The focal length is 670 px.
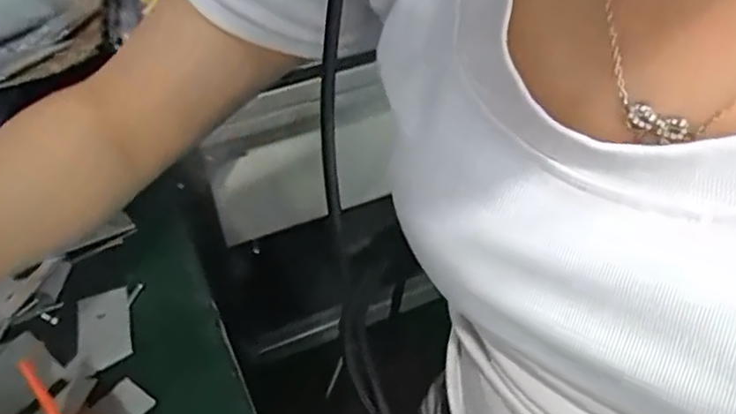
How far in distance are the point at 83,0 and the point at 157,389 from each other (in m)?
0.617

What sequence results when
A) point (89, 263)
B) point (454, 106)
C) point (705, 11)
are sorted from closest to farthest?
point (705, 11), point (454, 106), point (89, 263)

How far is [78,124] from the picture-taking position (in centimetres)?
31.9

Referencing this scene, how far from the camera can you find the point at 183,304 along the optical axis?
1.258ft

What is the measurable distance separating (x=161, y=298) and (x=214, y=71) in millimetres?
140

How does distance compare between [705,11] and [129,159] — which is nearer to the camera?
[705,11]

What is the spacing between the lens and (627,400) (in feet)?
0.698

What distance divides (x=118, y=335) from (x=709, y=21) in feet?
1.069

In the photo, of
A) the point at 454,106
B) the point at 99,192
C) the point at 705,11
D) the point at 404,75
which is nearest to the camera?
the point at 705,11

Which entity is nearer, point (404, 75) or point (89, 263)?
point (404, 75)

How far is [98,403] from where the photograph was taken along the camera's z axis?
1.072 feet

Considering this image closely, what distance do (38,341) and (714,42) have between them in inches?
13.84

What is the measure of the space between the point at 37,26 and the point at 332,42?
1.921ft

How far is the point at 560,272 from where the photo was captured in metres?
0.198

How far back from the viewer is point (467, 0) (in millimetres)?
206

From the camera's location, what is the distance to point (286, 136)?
744 millimetres

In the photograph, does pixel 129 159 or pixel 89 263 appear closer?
pixel 129 159

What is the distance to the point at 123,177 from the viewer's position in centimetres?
33.4

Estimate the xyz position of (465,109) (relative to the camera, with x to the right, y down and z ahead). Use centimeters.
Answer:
(2.9, -2.9, 20.4)

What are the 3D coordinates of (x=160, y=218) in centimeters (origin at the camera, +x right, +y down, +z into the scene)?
(-14.4, 0.8, 46.0)

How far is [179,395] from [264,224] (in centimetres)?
41.0

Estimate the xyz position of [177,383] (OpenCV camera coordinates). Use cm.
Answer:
(-9.5, 8.8, 33.3)

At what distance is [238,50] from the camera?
34.5 cm
